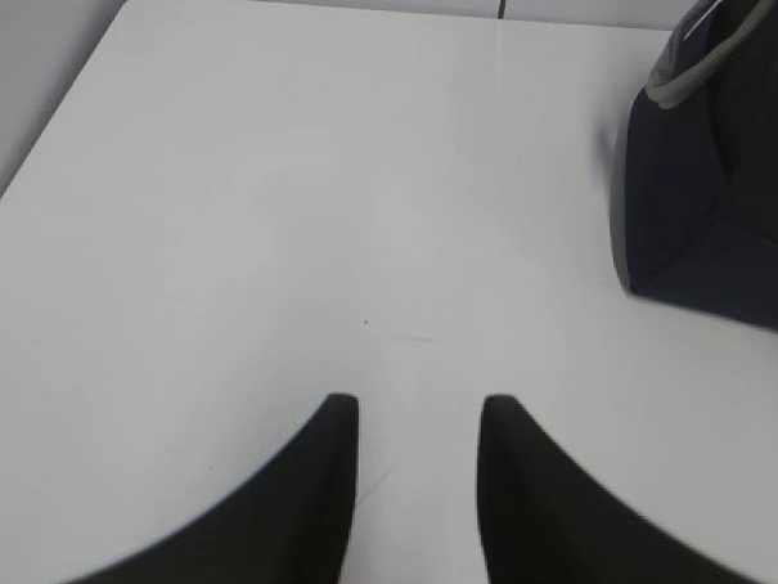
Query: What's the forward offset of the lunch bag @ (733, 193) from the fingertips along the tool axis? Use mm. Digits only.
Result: 272
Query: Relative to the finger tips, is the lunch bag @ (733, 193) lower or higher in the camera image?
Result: higher
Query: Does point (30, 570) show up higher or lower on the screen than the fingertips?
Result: lower
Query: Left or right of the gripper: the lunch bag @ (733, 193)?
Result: right
